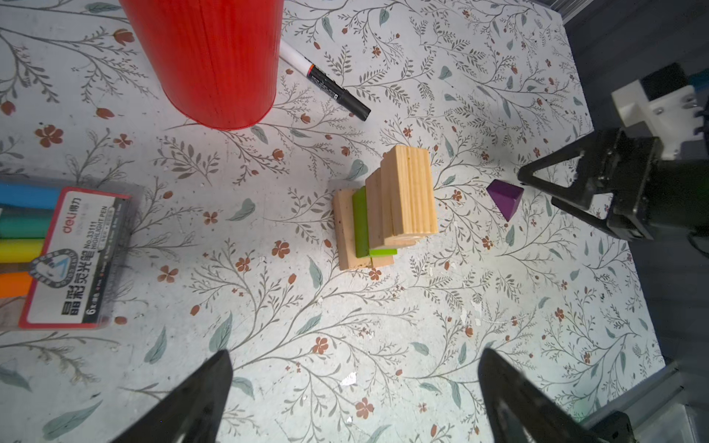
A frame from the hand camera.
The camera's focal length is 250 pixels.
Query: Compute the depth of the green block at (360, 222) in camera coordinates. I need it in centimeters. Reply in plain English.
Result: Measured from the camera, the green block at (360, 222) is 23.4 cm away.
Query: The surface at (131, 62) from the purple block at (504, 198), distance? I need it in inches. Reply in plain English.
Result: Measured point to point, the surface at (131, 62) and the purple block at (504, 198) are 17.7 in apart.
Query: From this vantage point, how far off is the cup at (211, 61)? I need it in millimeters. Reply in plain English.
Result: The cup at (211, 61) lies at roughly 173 mm from the camera.
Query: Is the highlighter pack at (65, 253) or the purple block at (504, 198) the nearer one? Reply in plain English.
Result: Comparing the highlighter pack at (65, 253) and the purple block at (504, 198), the smaller distance from the camera belongs to the highlighter pack.
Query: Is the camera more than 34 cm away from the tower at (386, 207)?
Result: Nope
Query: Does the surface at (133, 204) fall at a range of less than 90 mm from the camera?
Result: Nope
